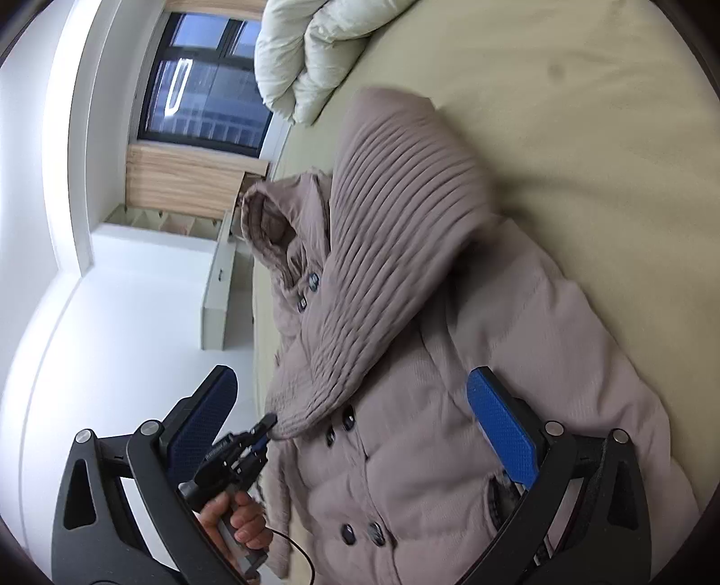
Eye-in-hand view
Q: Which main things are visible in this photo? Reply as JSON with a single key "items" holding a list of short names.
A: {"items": ["taupe padded jacket", "bed or bed-like surface with beige cover", "white bedding", "window", "gripper jaws with blue pads", "hand holding a black gripper-like device", "white wall"]}
Q: Compare the depth of the surface at (253, 129) and the surface at (177, 340). Which is farther? Reply in plain English.
A: That would be the surface at (253, 129).
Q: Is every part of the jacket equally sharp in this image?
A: No, the raised, folded sleeve is partly blurred, while the buttoned front is clearer.
Q: Report the depth value at the surface at (201, 114). (Unit: cm) Reply in plain English.
A: The depth is 224 cm.
Q: How far from the point @ (216, 288) is the surface at (119, 250) (cm)? Reply in plain English.
A: Looks like 123 cm.
Q: If I'm looking through this camera, how far away is the point @ (216, 288) (cm)? Reply in plain English.
A: Somewhere near 206 cm.
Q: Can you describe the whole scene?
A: A taupe padded jacket with dark buttons is spread out on a beige-covered surface, and one of its sleeves is folded across the front. A hand holding a black gripper-like device is at the lower left, near the end of that sleeve, while black jaws with blue pads frame the bottom of the view. White bedding, white walls and a dark-framed window are in the background.
